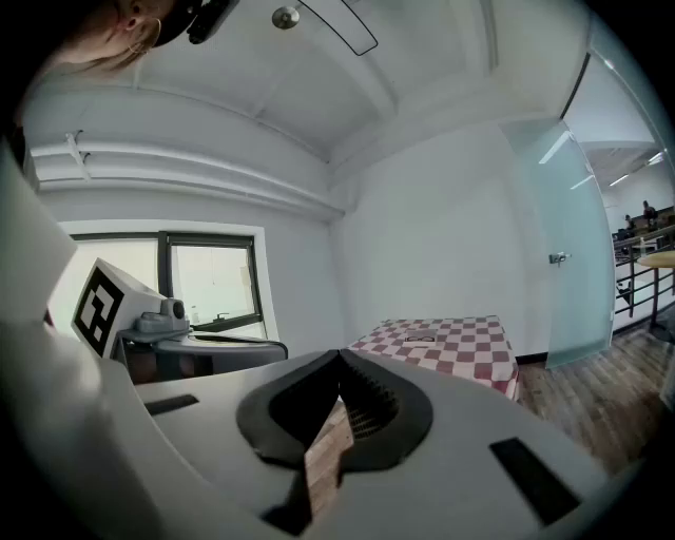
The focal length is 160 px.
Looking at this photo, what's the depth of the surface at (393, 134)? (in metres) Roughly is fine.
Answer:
The camera is 1.7 m from the surface at (393, 134).
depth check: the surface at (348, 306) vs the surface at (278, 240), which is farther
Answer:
The surface at (348, 306) is deeper.
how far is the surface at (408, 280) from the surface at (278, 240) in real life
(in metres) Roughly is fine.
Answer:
It's about 1.5 m.
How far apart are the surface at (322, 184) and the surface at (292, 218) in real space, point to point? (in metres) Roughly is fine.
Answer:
Best guess: 0.9 m.
